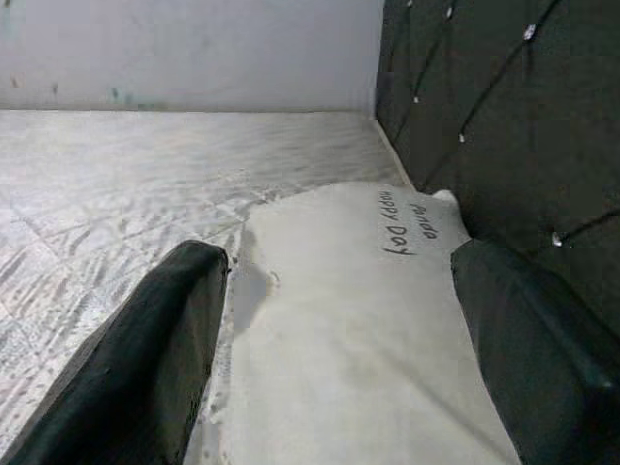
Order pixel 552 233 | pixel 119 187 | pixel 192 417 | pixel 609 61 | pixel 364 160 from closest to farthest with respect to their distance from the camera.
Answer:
pixel 192 417 → pixel 609 61 → pixel 552 233 → pixel 119 187 → pixel 364 160

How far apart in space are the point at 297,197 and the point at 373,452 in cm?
39.7

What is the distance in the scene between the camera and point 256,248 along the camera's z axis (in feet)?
1.727

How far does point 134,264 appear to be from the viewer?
67.2 cm

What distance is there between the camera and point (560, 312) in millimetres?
68

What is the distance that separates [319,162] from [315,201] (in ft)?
1.459

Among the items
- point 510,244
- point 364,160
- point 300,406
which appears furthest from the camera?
point 364,160

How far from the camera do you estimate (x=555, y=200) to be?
42.3cm

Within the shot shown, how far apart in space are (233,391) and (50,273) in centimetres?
45.1

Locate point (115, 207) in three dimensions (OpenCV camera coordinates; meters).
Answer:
(-0.389, -0.050, 0.819)

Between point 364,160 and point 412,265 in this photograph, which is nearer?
point 412,265

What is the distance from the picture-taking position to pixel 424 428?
0.277m

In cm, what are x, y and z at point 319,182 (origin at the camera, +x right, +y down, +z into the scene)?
(2.1, -11.2, 91.4)

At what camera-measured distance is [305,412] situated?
307 mm

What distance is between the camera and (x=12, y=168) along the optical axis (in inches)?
37.62

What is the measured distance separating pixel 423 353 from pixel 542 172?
263 mm

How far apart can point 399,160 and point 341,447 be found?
2.659ft

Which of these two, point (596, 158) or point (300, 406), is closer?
point (300, 406)

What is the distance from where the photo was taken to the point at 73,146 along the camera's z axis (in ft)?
3.511

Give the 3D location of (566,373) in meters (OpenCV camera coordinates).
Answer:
(0.040, 0.022, 0.063)

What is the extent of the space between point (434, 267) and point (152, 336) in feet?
1.243

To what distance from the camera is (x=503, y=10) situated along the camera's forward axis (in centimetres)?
52.1

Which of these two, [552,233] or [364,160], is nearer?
[552,233]
